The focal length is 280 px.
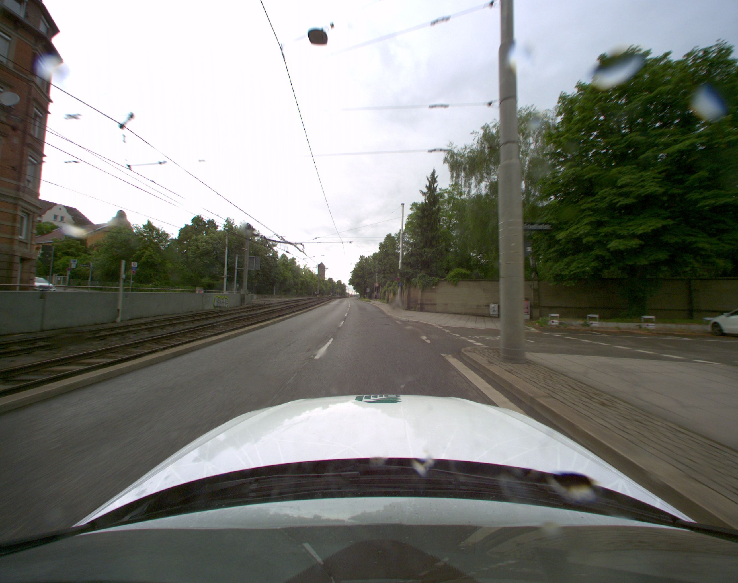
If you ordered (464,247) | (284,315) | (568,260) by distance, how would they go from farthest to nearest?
(464,247), (284,315), (568,260)

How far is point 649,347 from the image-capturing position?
8.01m

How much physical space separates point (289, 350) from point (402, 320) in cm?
972

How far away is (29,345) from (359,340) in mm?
9998

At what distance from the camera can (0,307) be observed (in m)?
9.11

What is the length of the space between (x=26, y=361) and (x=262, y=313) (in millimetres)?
14209

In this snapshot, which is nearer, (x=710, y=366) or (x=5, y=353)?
(x=710, y=366)

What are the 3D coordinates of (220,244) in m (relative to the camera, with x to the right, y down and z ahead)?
(-25.13, -7.35, 45.09)

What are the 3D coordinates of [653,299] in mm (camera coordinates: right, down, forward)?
(18424, 649, 18192)

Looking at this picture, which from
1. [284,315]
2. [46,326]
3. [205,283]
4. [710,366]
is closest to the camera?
[710,366]

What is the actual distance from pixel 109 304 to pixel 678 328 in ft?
93.0

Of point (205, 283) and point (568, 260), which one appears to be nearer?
point (568, 260)

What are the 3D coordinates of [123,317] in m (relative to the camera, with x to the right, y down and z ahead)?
(-12.38, 1.35, 13.66)

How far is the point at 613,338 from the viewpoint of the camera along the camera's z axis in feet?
33.7

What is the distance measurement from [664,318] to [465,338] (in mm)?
14941

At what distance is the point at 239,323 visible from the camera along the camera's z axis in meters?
15.1

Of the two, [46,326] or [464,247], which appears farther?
[464,247]

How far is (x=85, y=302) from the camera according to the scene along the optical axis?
1176 centimetres

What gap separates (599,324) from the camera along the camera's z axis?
627 inches

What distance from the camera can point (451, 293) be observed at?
75.1 ft

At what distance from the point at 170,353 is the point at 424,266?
20775 millimetres

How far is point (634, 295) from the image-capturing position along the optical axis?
15872 mm

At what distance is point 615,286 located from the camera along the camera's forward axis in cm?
1894
